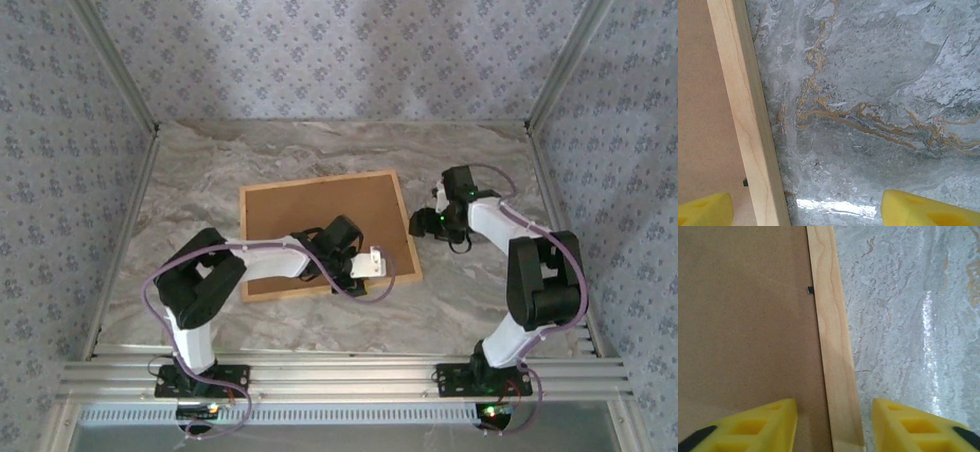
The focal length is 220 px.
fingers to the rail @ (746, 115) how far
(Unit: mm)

59 mm

